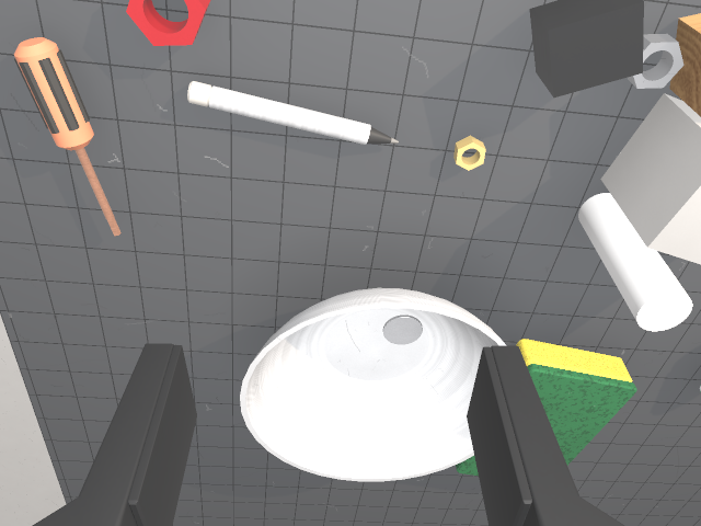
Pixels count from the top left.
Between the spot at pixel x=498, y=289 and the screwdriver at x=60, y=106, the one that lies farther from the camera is the spot at pixel x=498, y=289.
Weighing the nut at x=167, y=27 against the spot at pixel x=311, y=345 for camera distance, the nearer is the nut at x=167, y=27.
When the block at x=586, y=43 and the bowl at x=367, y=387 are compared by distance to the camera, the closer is the block.
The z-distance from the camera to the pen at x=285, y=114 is 25.5 cm.
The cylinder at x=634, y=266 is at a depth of 25.5 cm.
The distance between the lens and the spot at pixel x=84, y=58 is 24.5 cm.
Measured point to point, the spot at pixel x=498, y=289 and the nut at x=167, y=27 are 21.5 cm apart.
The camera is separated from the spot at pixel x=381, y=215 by 30.0 cm.
